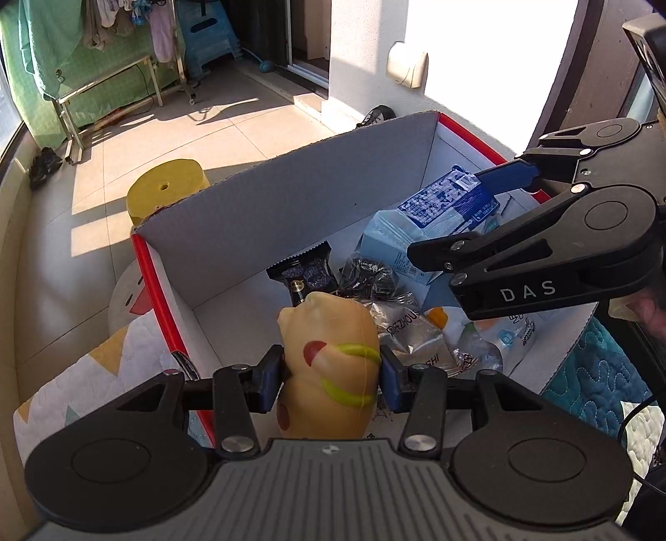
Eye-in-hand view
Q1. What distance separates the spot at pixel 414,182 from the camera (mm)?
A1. Depth: 305 millimetres.

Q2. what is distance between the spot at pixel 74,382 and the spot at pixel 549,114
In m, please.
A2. About 0.841 metres, straight-line.

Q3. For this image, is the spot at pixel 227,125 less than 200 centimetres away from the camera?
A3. yep

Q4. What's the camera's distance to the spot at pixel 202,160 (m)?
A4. That's 0.981 metres.

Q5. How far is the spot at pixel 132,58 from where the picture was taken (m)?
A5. It's about 1.003 metres away.

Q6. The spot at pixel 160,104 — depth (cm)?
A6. About 122.1 centimetres from the camera.

